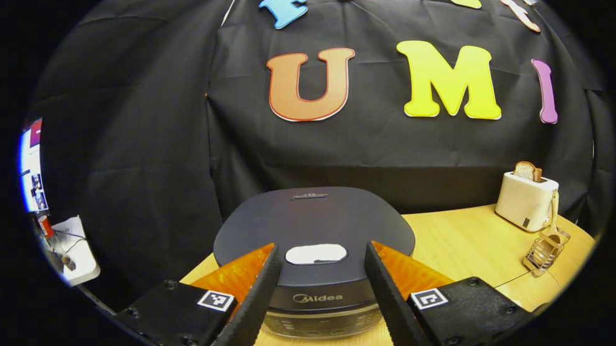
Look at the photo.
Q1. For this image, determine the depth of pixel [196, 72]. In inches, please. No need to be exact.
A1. roughly 24 inches

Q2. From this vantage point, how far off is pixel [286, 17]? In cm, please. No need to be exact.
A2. roughly 56 centimetres

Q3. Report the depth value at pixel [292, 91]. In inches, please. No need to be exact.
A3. roughly 23 inches

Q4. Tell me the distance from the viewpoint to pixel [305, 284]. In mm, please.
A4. roughly 126 millimetres

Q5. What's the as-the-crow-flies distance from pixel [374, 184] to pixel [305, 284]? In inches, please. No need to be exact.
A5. roughly 19 inches

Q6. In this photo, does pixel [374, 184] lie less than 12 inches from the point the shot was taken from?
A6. no

